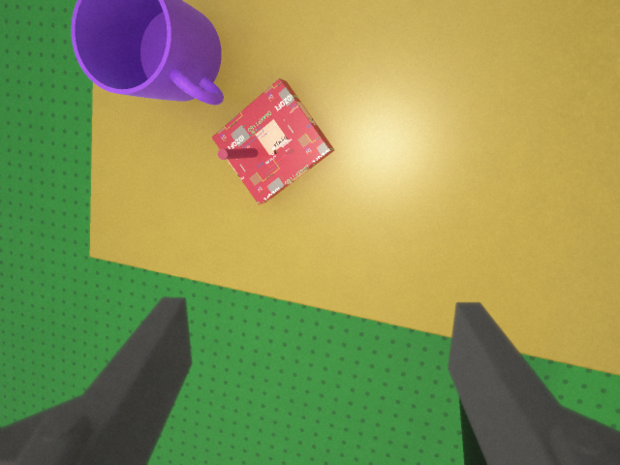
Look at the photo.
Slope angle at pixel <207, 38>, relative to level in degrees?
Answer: 88°
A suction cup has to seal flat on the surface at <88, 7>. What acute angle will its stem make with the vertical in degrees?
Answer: 90°
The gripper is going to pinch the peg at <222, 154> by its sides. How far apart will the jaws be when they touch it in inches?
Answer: 0.3 in
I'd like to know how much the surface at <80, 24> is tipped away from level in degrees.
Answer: 89°
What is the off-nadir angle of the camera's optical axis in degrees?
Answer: 19°
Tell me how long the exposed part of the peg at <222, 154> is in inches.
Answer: 2.5 in
